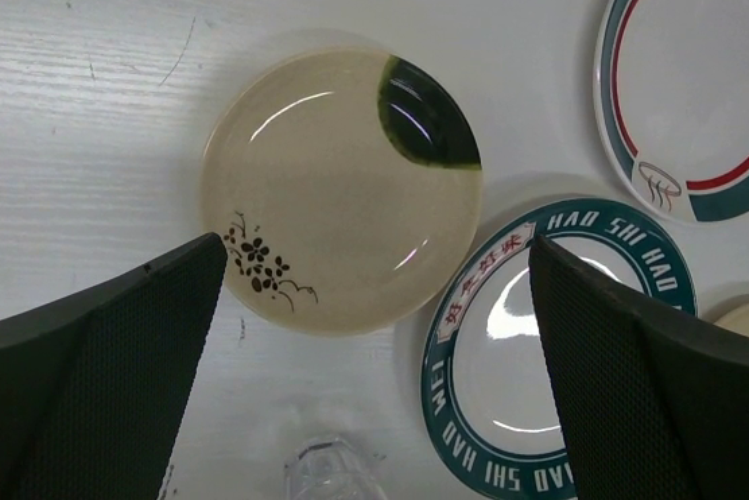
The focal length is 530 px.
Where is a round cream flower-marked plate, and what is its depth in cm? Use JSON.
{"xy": [342, 179], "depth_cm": 28.3}
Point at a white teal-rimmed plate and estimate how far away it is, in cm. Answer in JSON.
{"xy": [710, 58], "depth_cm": 34.6}
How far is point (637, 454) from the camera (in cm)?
8.1
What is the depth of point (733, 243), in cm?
38.3
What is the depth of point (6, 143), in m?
0.237
